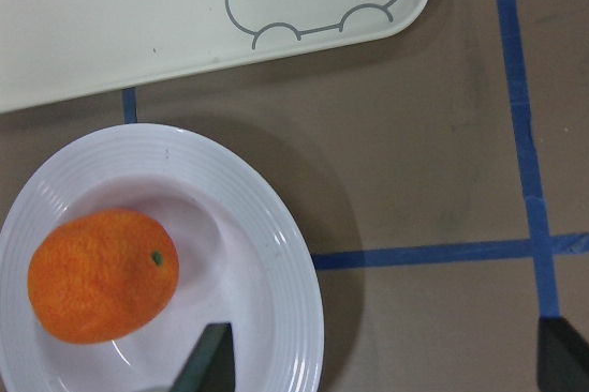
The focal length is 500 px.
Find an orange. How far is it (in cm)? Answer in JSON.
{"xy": [103, 271], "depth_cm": 25.6}
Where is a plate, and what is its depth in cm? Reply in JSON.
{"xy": [249, 276], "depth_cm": 29.0}
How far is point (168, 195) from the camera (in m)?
0.30
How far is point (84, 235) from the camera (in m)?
0.27
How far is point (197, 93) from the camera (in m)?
0.32
